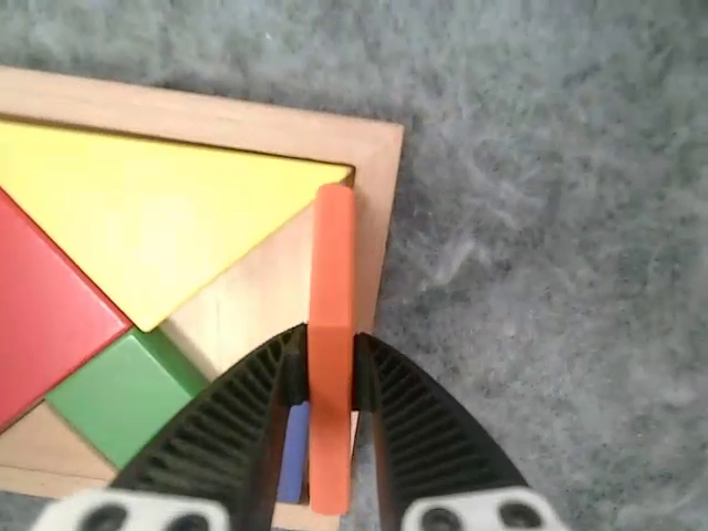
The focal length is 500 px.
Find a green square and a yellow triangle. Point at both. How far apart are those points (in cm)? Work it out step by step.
Green square: at (116, 394), depth ≈ 14.4 cm
Yellow triangle: at (156, 209), depth ≈ 12.8 cm
Difference in the image plane ≈ 5.4 cm
Depth difference = 14.4 − 12.8 = 1.6 cm
Total distance = √(difference in the image plane² + depth difference²) = √(5.4² + 1.6²) = 5.6 cm
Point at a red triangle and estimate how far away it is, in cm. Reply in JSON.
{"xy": [45, 321], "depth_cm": 13.7}
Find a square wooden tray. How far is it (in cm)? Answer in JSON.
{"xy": [378, 154], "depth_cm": 12.3}
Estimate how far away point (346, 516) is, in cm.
16.5
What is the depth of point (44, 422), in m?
0.152
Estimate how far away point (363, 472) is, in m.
0.159
